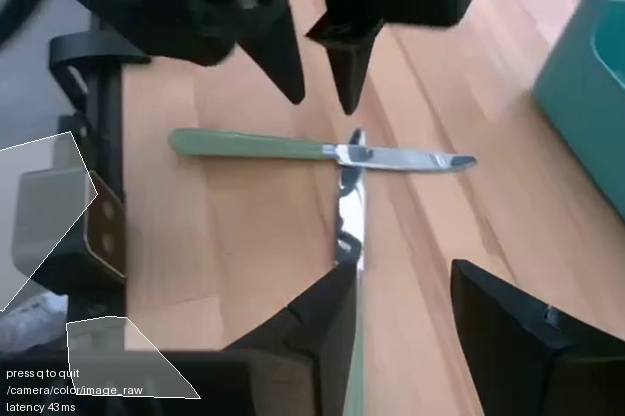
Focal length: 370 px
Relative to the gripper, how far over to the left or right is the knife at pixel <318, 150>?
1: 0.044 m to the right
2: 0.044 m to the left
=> 2
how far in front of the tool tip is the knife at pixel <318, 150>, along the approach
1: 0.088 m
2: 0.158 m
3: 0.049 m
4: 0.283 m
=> 2
